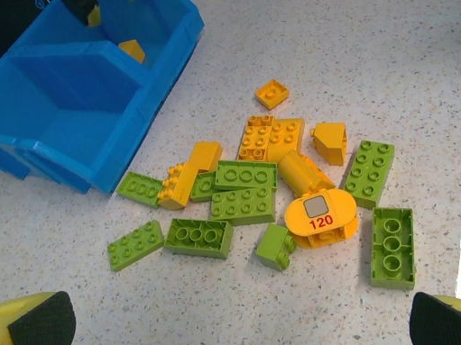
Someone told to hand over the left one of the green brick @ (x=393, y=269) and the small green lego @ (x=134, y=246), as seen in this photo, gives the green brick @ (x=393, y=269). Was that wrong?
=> Yes
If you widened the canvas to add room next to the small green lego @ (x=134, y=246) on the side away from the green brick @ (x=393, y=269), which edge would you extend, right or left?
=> Left
